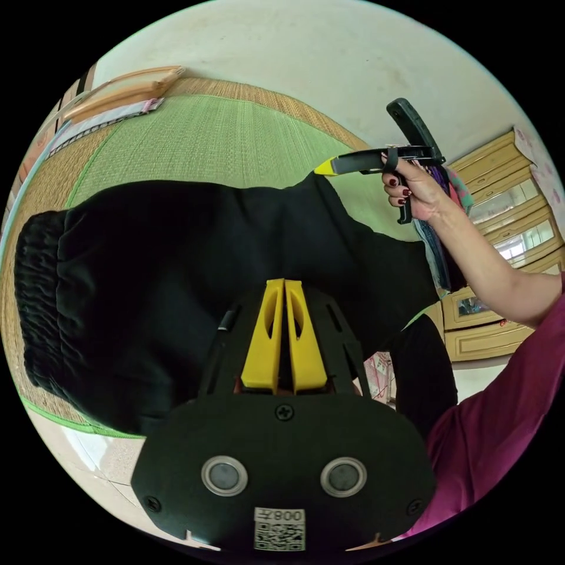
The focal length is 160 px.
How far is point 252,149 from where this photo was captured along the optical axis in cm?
41.1

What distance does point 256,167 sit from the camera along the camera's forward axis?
401 millimetres

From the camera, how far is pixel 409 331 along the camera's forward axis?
69.8cm

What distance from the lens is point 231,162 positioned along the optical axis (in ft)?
1.196

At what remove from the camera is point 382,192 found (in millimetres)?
826

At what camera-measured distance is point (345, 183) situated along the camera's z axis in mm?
606

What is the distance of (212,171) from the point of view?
0.335 meters

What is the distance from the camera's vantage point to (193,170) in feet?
1.019

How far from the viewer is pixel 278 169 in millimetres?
439
